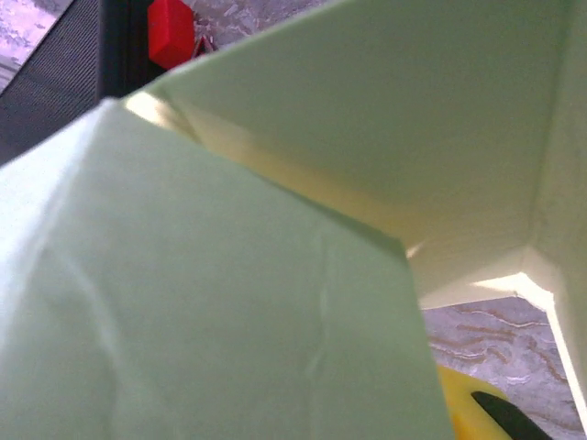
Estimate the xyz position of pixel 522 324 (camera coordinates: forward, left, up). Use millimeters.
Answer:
(147, -94, -43)

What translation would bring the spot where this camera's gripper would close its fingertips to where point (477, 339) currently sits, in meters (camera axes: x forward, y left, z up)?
(0.062, -0.079, -0.017)

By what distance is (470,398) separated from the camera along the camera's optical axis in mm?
61

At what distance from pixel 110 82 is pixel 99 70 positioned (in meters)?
0.01

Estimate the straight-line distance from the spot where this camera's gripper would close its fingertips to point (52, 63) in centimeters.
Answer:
40.5

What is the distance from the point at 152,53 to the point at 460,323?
0.32m

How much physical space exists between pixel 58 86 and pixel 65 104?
0.04 metres

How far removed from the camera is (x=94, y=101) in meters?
0.28

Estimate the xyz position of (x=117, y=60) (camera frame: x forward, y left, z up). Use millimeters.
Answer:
(289, 144, 131)

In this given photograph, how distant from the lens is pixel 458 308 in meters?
0.16

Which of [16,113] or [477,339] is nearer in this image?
[477,339]

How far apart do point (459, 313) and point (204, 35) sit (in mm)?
295

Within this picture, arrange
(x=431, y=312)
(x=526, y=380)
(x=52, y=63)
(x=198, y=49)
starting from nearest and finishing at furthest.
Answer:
(x=526, y=380)
(x=431, y=312)
(x=198, y=49)
(x=52, y=63)

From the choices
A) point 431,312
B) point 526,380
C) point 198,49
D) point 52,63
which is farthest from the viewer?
point 52,63

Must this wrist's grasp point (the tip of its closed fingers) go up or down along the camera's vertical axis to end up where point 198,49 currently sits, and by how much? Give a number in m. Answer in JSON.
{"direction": "up", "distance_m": 0.185}

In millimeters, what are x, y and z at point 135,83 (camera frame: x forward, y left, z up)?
(295, 132, 114)

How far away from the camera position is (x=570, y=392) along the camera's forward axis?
0.441 feet

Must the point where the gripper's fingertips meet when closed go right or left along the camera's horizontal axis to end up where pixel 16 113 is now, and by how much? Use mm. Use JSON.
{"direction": "left", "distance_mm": 314}

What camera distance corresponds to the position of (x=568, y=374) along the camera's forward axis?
0.442 ft

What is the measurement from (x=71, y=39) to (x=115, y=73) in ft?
0.32

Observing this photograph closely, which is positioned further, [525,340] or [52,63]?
[52,63]

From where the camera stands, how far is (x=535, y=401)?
14.0cm

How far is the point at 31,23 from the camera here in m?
0.58

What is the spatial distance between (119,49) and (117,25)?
2.5 cm

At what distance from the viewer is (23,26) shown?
58.2 cm

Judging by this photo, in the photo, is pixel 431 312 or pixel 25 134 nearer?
pixel 431 312

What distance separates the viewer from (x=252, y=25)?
284mm
